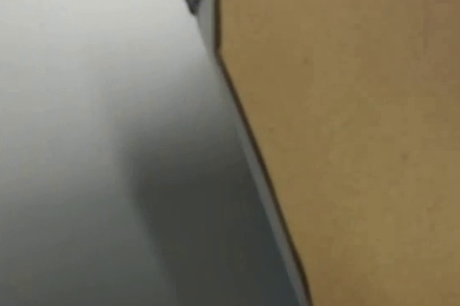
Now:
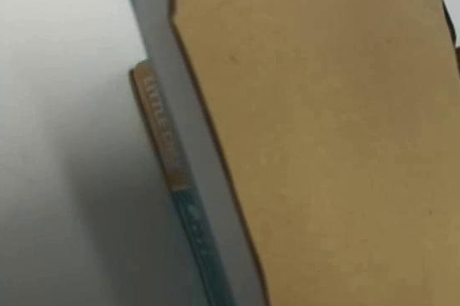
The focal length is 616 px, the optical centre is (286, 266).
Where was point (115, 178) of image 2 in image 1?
[219, 161]
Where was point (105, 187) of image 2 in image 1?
[211, 170]
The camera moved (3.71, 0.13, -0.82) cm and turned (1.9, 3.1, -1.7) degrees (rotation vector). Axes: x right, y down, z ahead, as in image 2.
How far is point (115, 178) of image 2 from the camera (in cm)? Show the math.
Same point in image 1: (219, 161)
Lens distortion: small
Without the rotation = (219, 161) rotated by (-1.9, -3.1, 1.7) degrees = (188, 179)
Shift in x = 188 − 115 = 73 px
Pixels from centre = 188 − 286 = -98 px
Depth = (focal length × move right − pixels from centre × move ahead) / shift = (616 × 3.71 − (-98) × (-0.82)) / 73 = (2285.36 − 80.36) / 73 = 2205 / 73 = 30.2 cm
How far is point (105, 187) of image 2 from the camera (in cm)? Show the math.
Same point in image 1: (211, 170)
Lens distortion: small
Without the rotation = (211, 170) rotated by (-1.9, -3.1, 1.7) degrees = (180, 187)
Shift in x = 180 − 105 = 75 px
Pixels from centre = 180 − 286 = -106 px
Depth = (focal length × move right − pixels from centre × move ahead) / shift = (616 × 3.71 − (-106) × (-0.82)) / 75 = (2285.36 − 86.92) / 75 = 2198.44 / 75 = 29.3 cm
